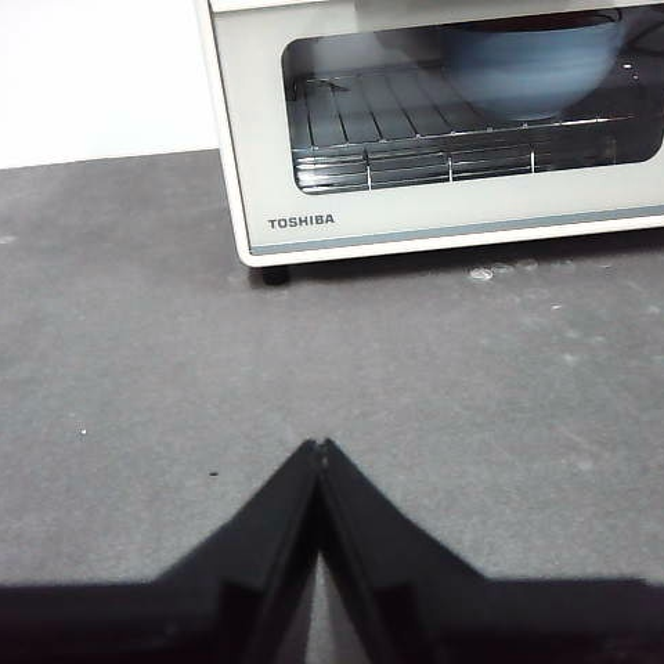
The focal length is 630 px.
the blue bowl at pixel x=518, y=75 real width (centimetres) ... 4.8
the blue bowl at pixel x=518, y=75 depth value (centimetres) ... 36.4
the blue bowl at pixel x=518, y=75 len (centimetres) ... 9.2
